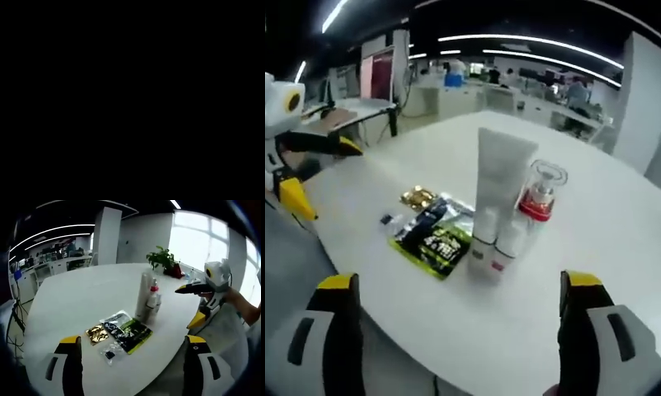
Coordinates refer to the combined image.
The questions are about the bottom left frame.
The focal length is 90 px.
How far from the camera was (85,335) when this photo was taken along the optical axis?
0.769 ft

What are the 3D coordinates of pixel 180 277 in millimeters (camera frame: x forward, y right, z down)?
(978, 627, -273)

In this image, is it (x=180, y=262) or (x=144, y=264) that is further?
(x=180, y=262)

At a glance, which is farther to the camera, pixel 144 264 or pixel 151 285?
pixel 144 264

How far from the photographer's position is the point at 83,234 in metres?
3.727

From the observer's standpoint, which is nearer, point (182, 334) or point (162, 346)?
point (162, 346)

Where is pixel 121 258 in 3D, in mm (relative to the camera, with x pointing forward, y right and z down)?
(3556, -488, -1771)

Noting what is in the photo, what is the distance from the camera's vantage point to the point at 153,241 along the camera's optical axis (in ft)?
7.530

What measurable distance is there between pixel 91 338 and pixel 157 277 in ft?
2.717

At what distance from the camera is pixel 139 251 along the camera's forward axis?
2813 millimetres

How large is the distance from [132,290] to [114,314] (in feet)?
0.791

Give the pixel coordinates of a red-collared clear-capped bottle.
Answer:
(153, 300)

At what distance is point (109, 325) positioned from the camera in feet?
0.936

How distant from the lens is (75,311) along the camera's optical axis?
31.3 centimetres

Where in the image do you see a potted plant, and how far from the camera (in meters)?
(163, 260), 0.906 meters

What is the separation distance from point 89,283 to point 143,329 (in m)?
0.484

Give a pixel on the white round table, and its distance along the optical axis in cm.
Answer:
(82, 297), 40.4 cm

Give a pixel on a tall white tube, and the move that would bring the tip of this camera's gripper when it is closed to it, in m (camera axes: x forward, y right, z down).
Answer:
[143,296], offset (0.139, 0.038, -0.056)

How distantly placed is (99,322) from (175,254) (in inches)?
99.87

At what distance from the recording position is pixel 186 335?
0.896 feet

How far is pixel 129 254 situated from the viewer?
10.421 feet
